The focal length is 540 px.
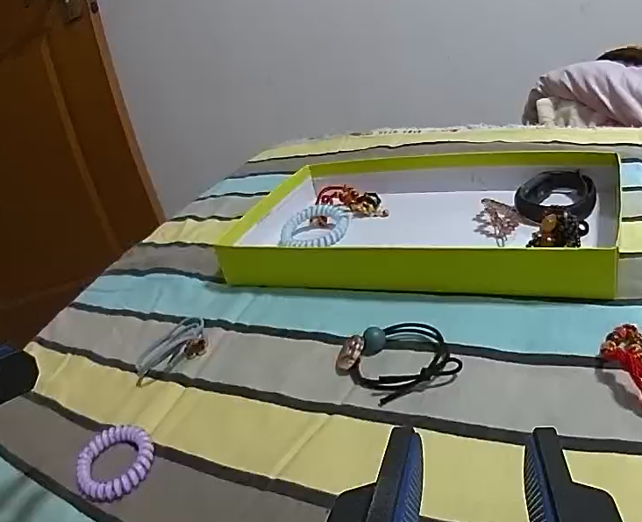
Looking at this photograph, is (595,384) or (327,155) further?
(327,155)

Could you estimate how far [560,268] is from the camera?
271 mm

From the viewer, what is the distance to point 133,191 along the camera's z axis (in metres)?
1.194

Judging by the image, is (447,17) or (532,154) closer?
(532,154)

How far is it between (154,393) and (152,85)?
1316 millimetres

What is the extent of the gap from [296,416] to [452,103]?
1.339 m

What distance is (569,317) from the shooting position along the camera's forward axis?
26.6 cm

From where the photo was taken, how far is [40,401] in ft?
1.160

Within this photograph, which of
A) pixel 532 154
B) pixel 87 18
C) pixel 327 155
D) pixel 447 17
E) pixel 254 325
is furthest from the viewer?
pixel 447 17

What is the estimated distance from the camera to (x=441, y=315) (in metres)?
0.302

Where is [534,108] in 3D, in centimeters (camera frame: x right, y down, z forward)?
(34.7, -26.6, 83.6)

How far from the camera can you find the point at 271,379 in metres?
0.300

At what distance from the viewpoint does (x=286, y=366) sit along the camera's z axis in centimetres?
30.6

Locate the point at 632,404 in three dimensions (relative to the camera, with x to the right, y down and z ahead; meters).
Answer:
(0.136, 0.063, 0.204)

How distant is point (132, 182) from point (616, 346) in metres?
1.138

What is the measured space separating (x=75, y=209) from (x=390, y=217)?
105.4 cm

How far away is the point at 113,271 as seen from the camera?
50.6 cm

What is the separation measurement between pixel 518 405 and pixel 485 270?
3.59 inches

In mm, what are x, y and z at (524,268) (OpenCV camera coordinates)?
(111, 3, 282)

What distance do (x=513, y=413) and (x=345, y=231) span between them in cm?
22.2

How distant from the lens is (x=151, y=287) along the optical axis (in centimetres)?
44.9

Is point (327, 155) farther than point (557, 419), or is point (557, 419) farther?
point (327, 155)

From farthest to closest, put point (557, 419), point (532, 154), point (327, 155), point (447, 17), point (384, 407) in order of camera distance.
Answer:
point (447, 17) > point (327, 155) > point (532, 154) > point (384, 407) > point (557, 419)
